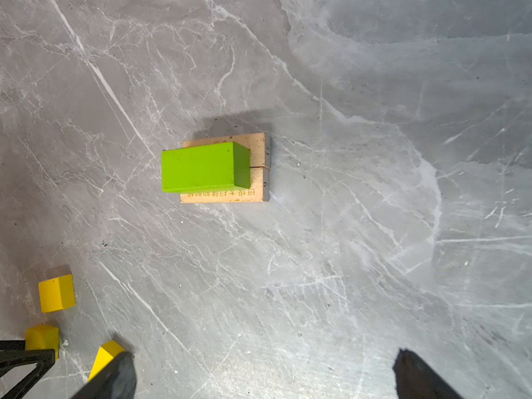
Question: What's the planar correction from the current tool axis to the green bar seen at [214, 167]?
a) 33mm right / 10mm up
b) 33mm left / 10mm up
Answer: b) 33mm left / 10mm up

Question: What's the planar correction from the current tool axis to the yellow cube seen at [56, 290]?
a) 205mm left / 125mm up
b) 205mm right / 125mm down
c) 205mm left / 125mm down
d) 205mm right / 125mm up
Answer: c) 205mm left / 125mm down

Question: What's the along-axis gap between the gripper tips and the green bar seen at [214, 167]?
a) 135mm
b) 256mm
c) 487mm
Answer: a) 135mm

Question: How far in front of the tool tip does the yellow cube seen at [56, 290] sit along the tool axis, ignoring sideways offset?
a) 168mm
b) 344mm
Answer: a) 168mm

